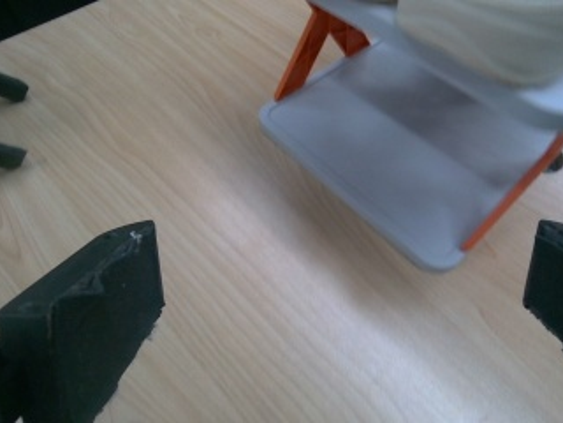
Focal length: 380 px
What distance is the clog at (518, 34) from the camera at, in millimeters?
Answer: 179
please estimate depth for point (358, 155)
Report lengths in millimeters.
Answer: 368
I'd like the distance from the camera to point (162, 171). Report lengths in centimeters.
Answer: 37.6
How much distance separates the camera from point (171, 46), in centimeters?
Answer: 47.5
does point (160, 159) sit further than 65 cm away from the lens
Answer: no
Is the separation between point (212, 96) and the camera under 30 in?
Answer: yes
